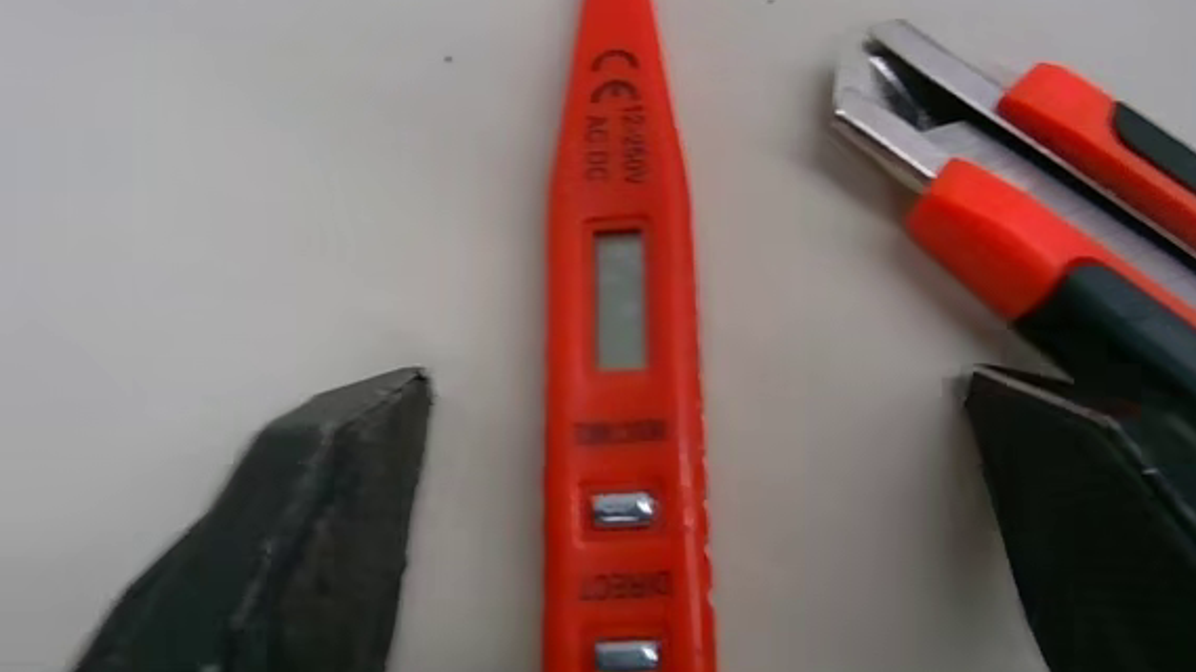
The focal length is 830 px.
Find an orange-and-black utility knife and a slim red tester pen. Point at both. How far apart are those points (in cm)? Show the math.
Orange-and-black utility knife: pixel (1091, 261), depth ~ 9.9 cm
Slim red tester pen: pixel (623, 387), depth ~ 9.7 cm
Gap in the image plane ~ 5.9 cm
Depth gap = 9.9 - 9.7 = 0.2 cm
Straight-line distance = sqrt(gap in the image plane**2 + depth gap**2) = sqrt(5.9**2 + 0.2**2) = 5.9 cm
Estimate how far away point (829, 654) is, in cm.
9.7
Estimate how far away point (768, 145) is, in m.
0.120
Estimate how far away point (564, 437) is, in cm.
9.6
